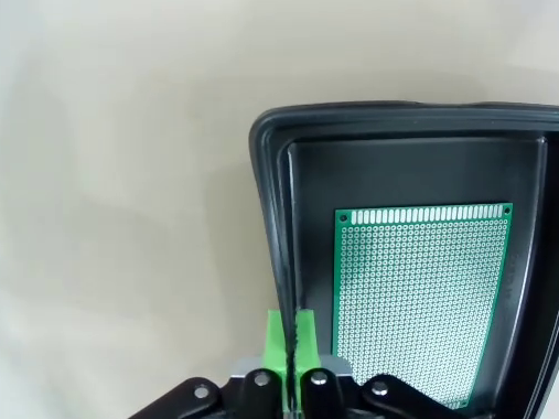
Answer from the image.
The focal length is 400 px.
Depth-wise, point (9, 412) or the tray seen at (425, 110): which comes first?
Looking at point (9, 412) and the tray seen at (425, 110), what sits nearer the lens is the tray seen at (425, 110).

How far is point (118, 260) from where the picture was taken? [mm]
The camera is separated from point (118, 260) by 155 mm.

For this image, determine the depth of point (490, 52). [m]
The distance between the lens and point (490, 52) is 0.135 m.

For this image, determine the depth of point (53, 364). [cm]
Point (53, 364) sits 17.1 cm from the camera.

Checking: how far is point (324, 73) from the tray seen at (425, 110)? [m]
Between point (324, 73) and the tray seen at (425, 110), the distance is 0.043 m.

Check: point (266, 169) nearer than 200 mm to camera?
yes

